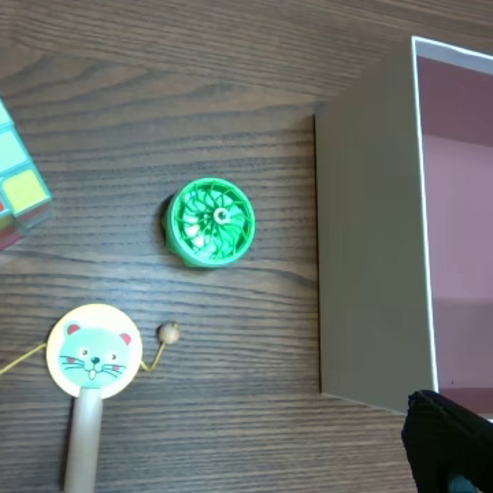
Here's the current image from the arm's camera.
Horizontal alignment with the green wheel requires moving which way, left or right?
Right

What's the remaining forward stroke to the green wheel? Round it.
Approx. 16 cm

